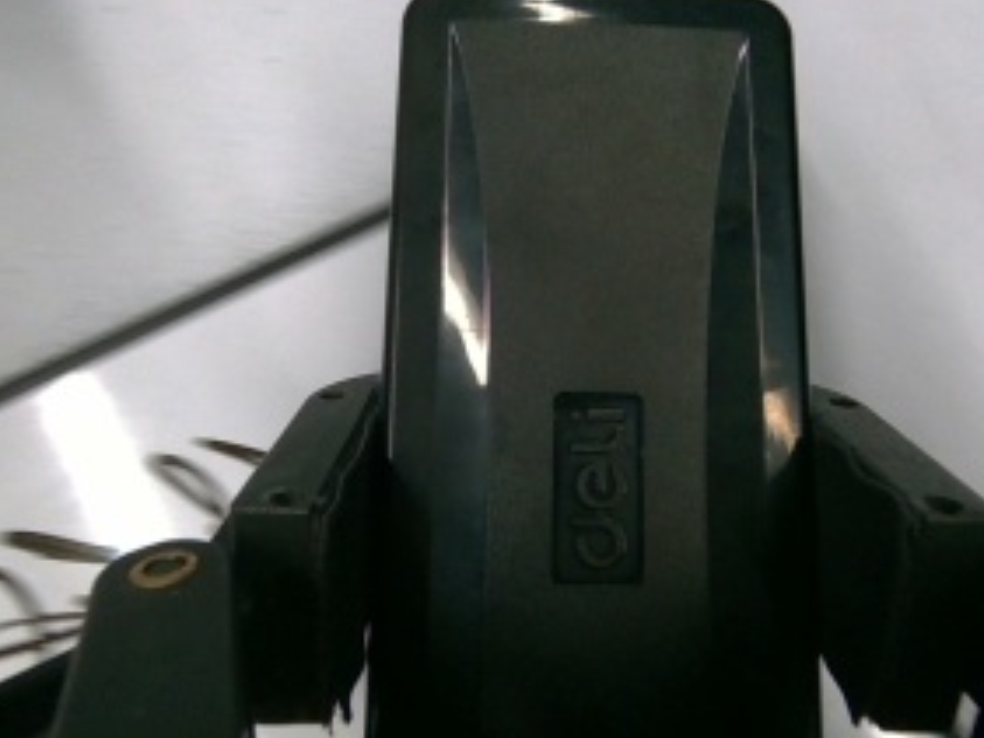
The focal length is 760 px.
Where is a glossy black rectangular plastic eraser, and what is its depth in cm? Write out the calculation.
Pixel: (597, 620)
Edge pixels: (386, 389), (803, 389)
Size in the image = 803 - 386 = 417 px
Physical size ≈ 4.3 cm
Depth = focal length * physical size / size in the image = 760 * 4.3 / 417 = 7.8 cm
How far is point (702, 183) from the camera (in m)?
0.081
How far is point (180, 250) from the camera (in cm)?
12.1
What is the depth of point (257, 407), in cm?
11.4
